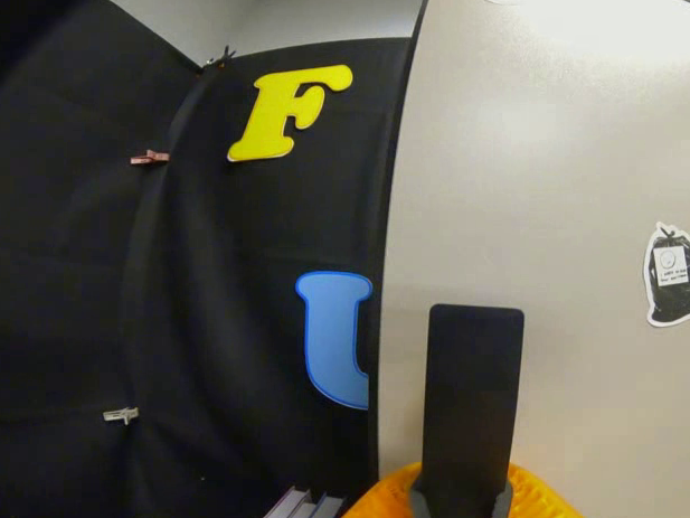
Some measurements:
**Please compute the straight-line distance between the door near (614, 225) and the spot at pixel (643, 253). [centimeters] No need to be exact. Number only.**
2

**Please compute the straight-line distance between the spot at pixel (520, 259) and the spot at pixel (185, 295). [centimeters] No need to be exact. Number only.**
84

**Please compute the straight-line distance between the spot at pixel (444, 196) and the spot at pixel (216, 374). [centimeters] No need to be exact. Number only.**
77

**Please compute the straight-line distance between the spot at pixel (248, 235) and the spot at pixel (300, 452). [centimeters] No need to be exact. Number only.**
54

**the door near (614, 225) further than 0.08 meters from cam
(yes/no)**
Yes.

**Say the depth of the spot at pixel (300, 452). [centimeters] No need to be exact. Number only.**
67

